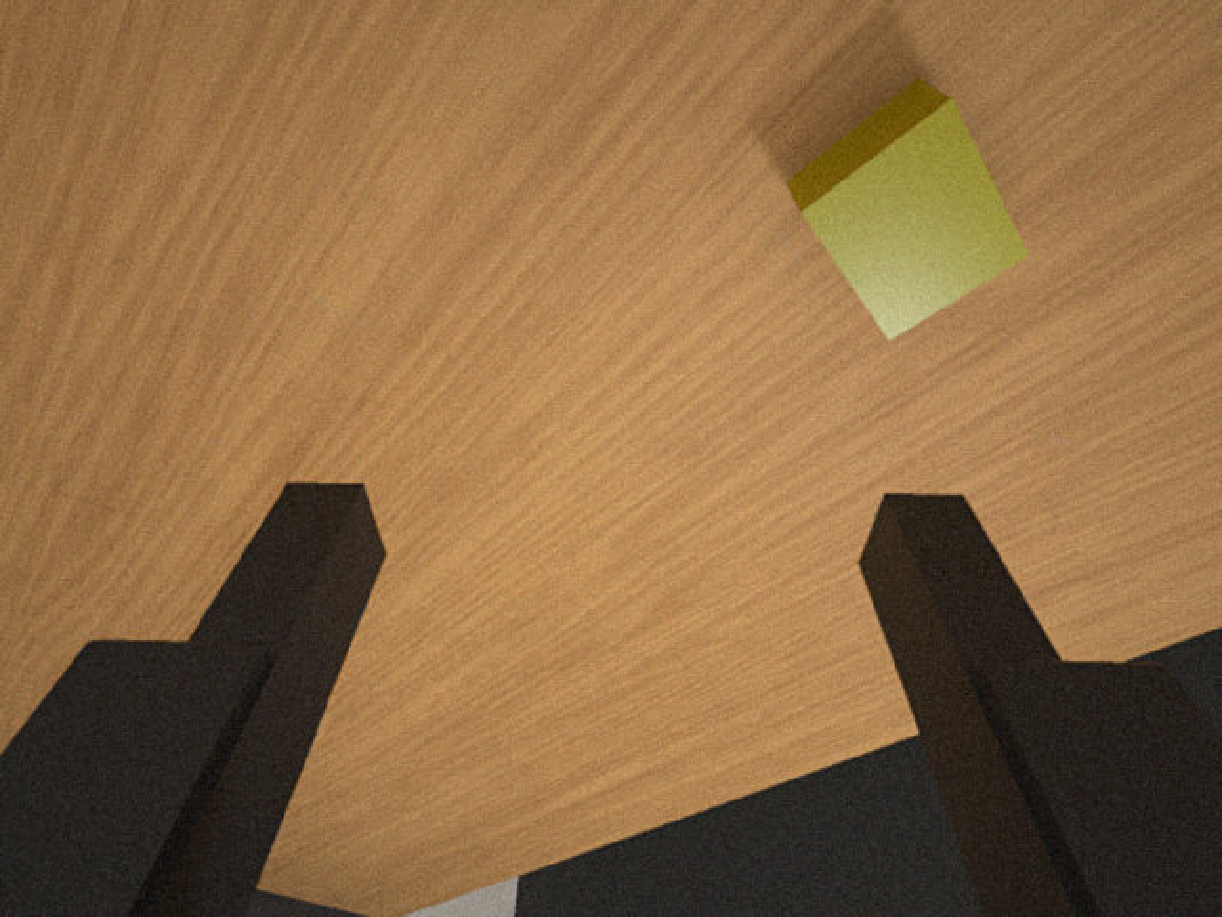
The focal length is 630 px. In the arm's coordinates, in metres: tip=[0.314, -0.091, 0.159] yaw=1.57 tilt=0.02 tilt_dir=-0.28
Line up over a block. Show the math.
Block: at (909, 209)
Where the gripper would land: (628, 251)
Error right in the image ≈ 0.076 m
Error up in the image ≈ 0.023 m
Image right, in the arm's axes = (cos(yaw), sin(yaw)) = (cos(1.57), sin(1.57)) = (0.001, 1.000)
Image up, in the arm's axes = (-sin(yaw), cos(yaw)) = (-1.000, 0.001)
Move = error right * image right + error up * image up = 0.076 * (0.001, 1.000) + 0.023 * (-1.000, 0.001) = (-0.023, 0.076) m
Goal = tip + move = (0.314, -0.091) + (-0.023, 0.076) = (0.291, -0.015) m
Length of the move = sqrt((-0.023)^2 + 0.076^2) = 0.079 m
Lined up before the move (within 0.02 m)? 0.079 >= 0.02, so no
